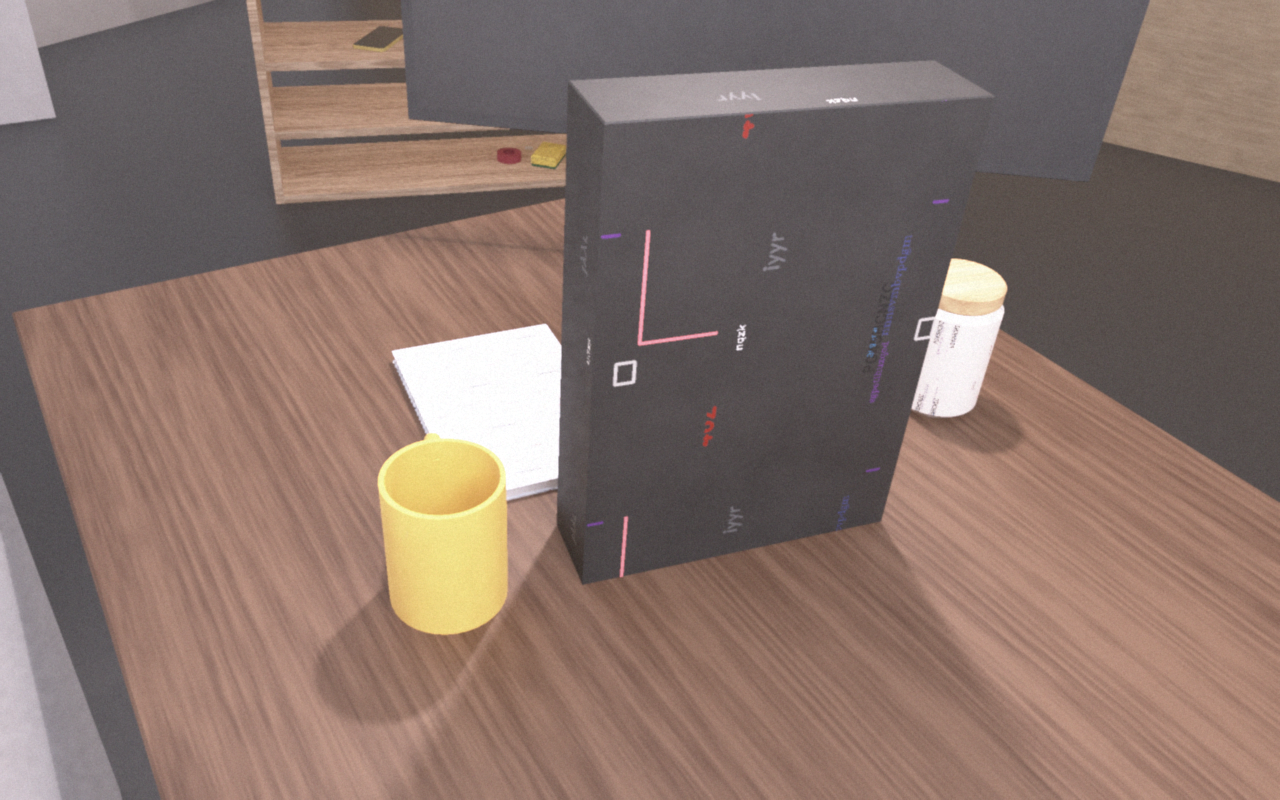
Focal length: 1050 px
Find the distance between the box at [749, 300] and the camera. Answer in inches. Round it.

22 in

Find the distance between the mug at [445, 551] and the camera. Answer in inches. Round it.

22 in

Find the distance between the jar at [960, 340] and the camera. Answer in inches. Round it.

30 in

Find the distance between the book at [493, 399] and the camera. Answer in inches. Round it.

30 in

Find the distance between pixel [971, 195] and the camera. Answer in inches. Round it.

105 in

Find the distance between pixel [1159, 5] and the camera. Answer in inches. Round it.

110 in

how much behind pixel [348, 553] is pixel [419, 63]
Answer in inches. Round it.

9 in

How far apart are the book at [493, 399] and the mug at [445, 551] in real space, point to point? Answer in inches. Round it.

9 in

